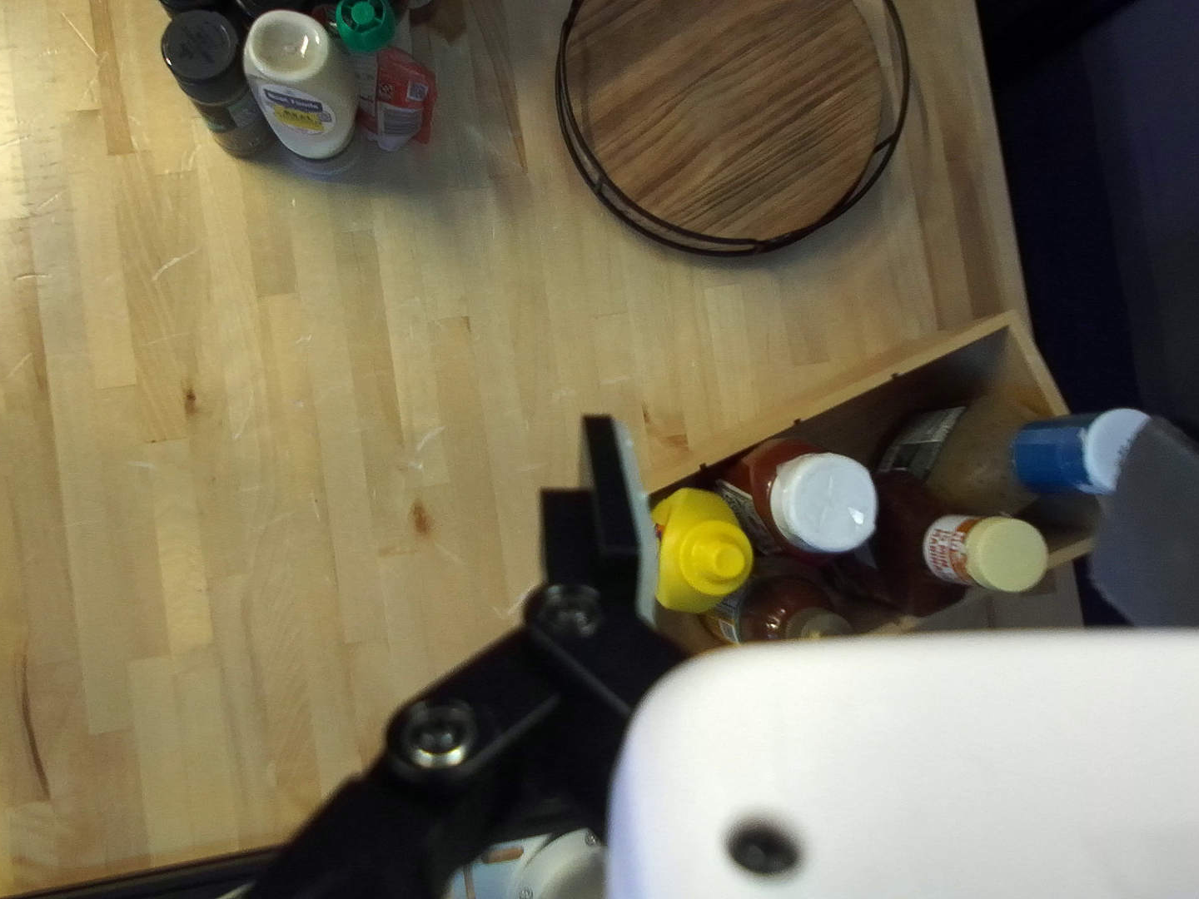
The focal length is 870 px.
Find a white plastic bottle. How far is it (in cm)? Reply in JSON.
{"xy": [301, 84], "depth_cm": 47.3}
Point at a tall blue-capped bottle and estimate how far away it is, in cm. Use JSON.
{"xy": [1051, 453], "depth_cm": 42.8}
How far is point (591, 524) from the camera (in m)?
0.130
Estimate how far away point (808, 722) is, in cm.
8.3
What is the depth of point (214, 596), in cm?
58.0
